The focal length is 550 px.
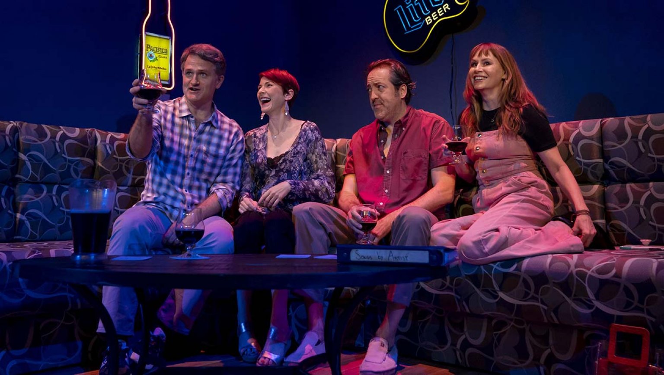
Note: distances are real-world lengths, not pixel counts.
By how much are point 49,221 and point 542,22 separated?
8.91 feet

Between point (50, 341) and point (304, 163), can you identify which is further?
point (304, 163)

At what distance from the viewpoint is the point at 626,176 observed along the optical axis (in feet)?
7.90

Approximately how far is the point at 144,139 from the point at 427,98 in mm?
1731

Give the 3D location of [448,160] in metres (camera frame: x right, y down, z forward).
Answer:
(0.54, -0.12, 2.57)

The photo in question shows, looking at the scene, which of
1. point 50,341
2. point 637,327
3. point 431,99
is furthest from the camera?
point 431,99

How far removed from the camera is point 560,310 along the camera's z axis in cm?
187

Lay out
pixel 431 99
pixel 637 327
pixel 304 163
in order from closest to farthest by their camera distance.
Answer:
pixel 637 327 < pixel 304 163 < pixel 431 99

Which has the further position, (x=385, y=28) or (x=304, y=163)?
(x=385, y=28)

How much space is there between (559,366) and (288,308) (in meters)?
1.18

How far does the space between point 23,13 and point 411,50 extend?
7.21ft

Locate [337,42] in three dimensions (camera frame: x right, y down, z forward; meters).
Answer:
(0.04, -1.02, 3.90)

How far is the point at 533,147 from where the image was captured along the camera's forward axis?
2.42 metres

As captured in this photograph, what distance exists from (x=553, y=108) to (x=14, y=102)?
2.84 m

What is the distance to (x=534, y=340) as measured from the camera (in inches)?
78.3

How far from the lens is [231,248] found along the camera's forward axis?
7.68 ft

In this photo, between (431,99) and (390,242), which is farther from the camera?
(431,99)

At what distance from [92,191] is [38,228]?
1.38 metres

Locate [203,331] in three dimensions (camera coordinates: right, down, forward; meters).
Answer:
(-0.58, 0.65, 2.47)

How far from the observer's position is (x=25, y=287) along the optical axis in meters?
2.07

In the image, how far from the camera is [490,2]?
123 inches

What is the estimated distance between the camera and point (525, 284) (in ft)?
6.42

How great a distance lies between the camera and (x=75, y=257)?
1494 mm
